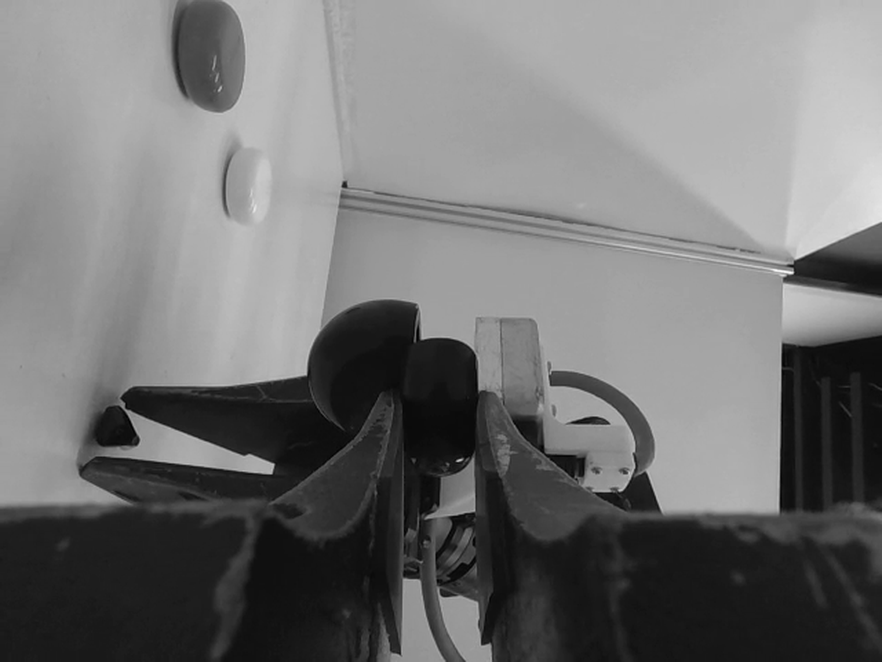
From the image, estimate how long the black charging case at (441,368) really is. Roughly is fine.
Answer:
35 millimetres
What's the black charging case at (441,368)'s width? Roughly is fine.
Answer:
18 millimetres
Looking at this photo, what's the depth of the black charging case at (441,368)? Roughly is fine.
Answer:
131 millimetres
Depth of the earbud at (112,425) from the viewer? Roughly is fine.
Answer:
208 millimetres
